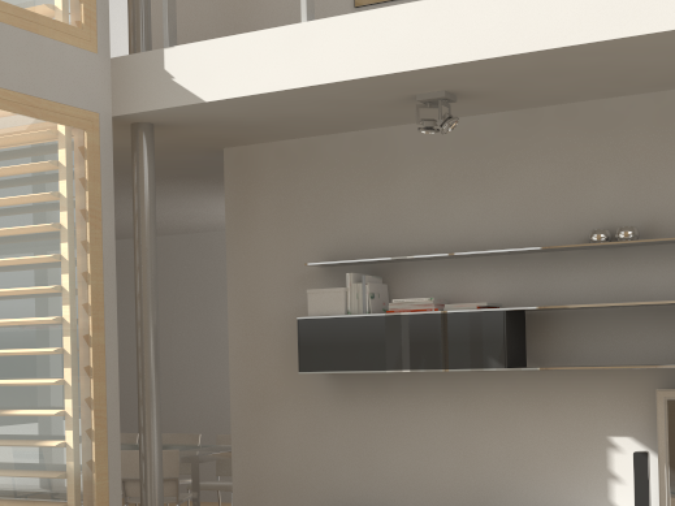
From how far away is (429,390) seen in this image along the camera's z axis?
20.4ft

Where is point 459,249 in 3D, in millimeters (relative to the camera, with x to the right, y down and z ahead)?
(654, -18, 6200)

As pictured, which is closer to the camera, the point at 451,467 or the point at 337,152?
the point at 451,467

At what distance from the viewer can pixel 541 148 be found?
237 inches

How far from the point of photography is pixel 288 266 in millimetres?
6696

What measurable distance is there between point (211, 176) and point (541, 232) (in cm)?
282

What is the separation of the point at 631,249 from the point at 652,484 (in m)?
1.17

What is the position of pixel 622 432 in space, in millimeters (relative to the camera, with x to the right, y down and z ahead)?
(1424, 897, 5727)

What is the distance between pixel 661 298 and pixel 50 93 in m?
3.12

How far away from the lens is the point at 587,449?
5.80 metres

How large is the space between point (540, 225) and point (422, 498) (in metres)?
1.60

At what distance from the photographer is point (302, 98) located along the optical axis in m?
5.68

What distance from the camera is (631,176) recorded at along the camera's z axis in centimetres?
580

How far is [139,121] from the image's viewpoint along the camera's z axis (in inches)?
241

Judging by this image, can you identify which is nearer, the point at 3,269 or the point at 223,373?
the point at 3,269

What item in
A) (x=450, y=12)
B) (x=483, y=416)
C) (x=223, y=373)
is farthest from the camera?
(x=223, y=373)

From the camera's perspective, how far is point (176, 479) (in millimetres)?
8015

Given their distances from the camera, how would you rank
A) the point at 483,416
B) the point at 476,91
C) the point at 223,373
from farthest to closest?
the point at 223,373 > the point at 483,416 > the point at 476,91

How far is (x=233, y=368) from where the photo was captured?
6.83 metres

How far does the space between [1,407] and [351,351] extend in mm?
1884

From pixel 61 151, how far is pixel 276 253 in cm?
157

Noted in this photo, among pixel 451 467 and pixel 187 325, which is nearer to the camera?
pixel 451 467

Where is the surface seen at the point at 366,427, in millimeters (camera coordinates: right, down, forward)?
(160, 974, 6393)
